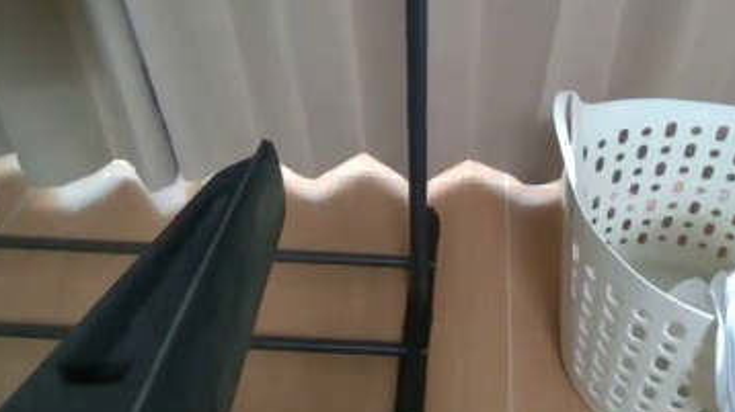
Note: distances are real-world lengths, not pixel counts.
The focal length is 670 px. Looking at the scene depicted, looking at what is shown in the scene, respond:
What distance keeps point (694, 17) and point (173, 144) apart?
0.84 metres

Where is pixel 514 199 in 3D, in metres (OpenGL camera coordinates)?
(0.268, 0.011, -1.199)

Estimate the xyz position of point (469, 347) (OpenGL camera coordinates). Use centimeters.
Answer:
(15.0, -20.7, -97.2)

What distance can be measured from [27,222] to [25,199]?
0.190 feet

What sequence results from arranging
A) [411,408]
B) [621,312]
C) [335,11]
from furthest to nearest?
[335,11] → [411,408] → [621,312]

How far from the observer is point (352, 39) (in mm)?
1071

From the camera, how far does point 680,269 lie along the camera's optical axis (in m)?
0.99

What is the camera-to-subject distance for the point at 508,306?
1022 millimetres

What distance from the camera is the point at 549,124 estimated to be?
109.1 centimetres

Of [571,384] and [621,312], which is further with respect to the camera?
[571,384]

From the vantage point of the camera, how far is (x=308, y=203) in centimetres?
120.6

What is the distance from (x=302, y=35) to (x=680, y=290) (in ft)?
2.27

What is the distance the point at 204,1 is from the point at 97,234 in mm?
424

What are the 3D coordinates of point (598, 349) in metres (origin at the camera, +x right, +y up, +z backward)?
(0.272, -0.170, -0.760)

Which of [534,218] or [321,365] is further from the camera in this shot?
[534,218]

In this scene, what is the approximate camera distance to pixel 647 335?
2.197 feet

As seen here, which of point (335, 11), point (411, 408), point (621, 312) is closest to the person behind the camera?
point (621, 312)

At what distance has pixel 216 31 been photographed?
105.9cm

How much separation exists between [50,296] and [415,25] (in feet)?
2.38

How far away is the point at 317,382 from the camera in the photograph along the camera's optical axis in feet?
3.10

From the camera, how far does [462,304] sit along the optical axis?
1.03 metres

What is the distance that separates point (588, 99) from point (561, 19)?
171mm

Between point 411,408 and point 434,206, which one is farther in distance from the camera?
point 434,206
